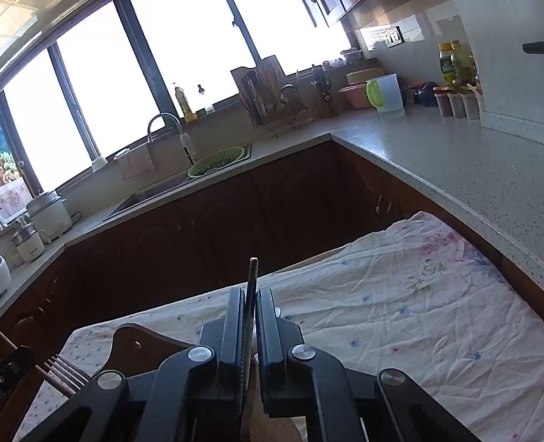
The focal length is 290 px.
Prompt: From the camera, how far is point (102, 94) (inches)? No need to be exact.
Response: 60

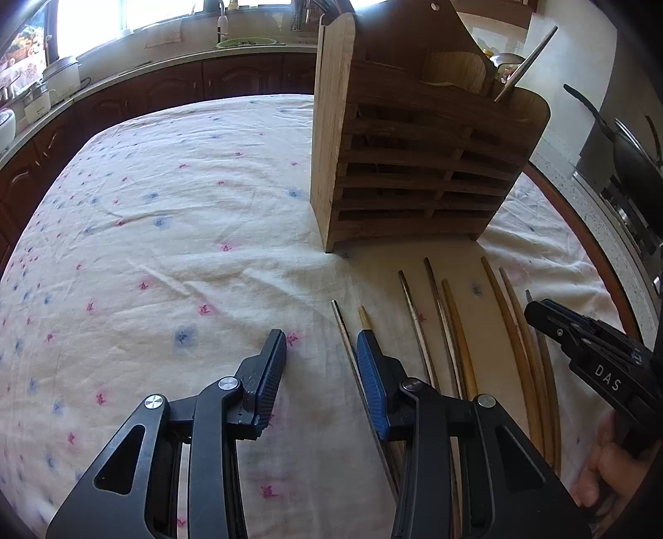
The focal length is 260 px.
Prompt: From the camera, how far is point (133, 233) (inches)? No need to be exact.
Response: 6

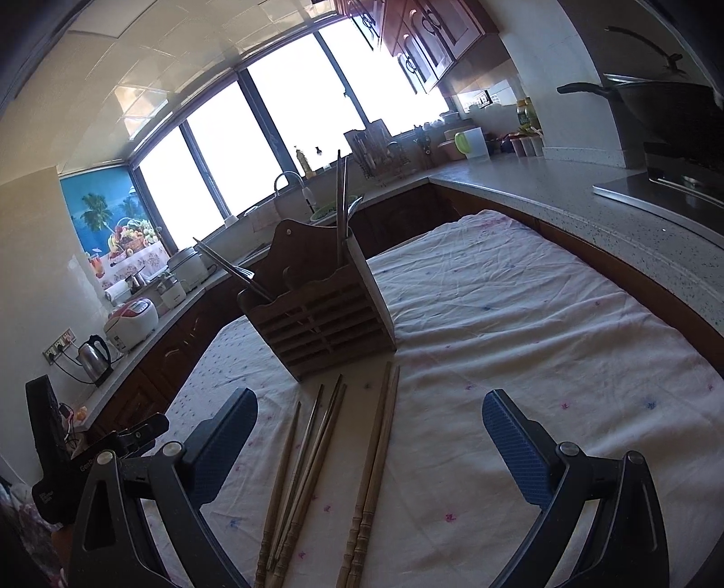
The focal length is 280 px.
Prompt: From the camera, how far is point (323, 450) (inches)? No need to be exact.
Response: 9

